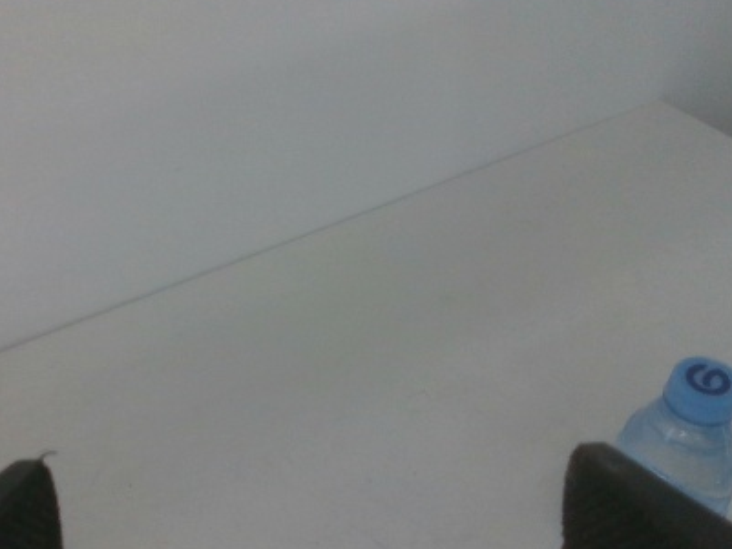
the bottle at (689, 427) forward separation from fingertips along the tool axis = 27.9 cm
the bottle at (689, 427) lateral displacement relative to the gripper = 20.9 cm to the right
